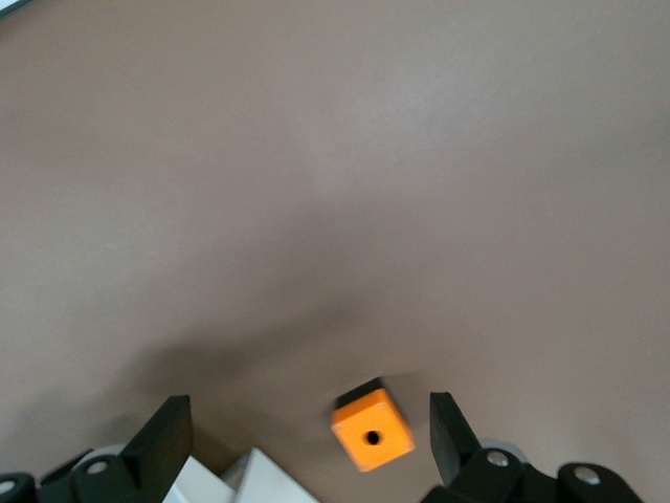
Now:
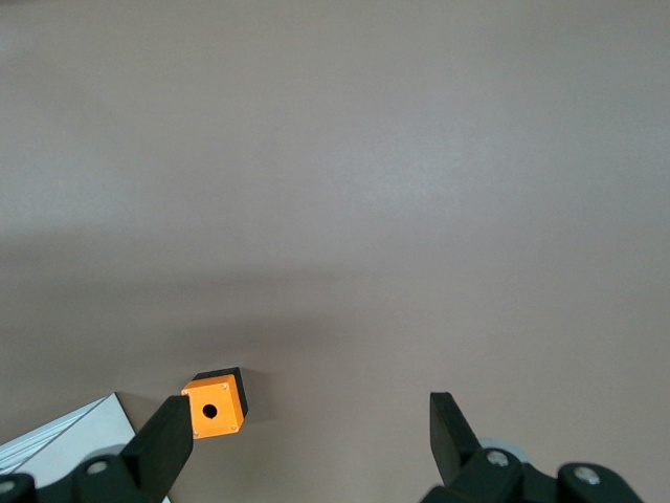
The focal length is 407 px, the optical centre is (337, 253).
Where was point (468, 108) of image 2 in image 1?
out of view
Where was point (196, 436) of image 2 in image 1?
[365, 468]
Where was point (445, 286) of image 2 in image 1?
[597, 201]
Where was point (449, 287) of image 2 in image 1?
[603, 201]
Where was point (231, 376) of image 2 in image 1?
[380, 391]
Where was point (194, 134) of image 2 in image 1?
[233, 132]
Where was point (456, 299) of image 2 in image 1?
[616, 211]
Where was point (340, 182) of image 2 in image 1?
[429, 122]
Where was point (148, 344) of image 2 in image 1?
[271, 385]
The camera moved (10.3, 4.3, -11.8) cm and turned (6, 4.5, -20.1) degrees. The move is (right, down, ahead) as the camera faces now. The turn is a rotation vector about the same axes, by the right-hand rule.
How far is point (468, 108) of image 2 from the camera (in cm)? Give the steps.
Match in image 1: out of view, so can't triangulate
Depth by eye ≈ 60.0 cm
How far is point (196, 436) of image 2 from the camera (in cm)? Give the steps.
Match in image 1: (365, 468)
Lens distortion: small
Corrected for the turn = (365, 468) rotated by (-6, -4.5, 20.1) degrees = (246, 517)
Shift in y = 517 − 436 = 81 px
Pixels from centre = 517 − 253 = 264 px
Depth = (focal length × move down − pixels from centre × move ahead) ÷ shift = (407 × 4.3 − 264 × (-11.8)) ÷ 81 = (1750.1 − (-3115.2)) ÷ 81 = 4865.3 ÷ 81 = 60.1 cm
